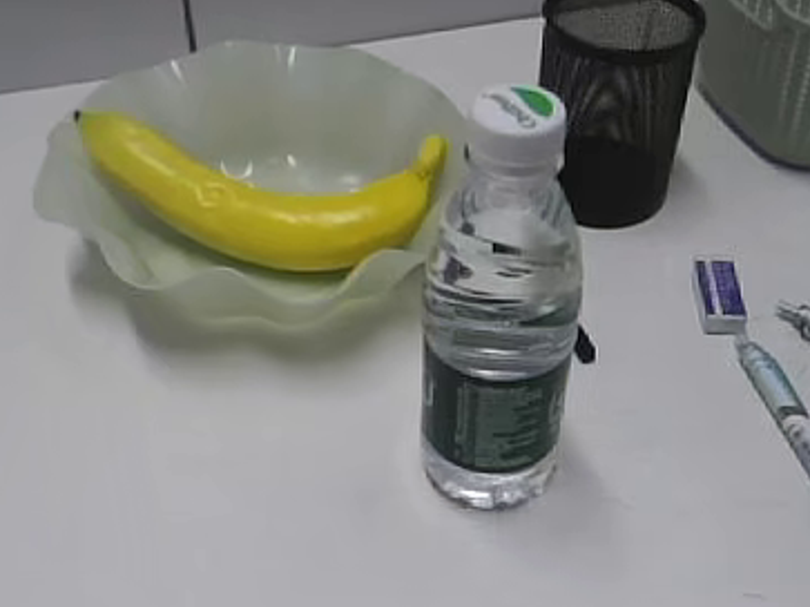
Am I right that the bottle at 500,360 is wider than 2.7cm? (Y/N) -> Y.
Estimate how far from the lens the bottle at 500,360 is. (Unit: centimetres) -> 38.6cm.
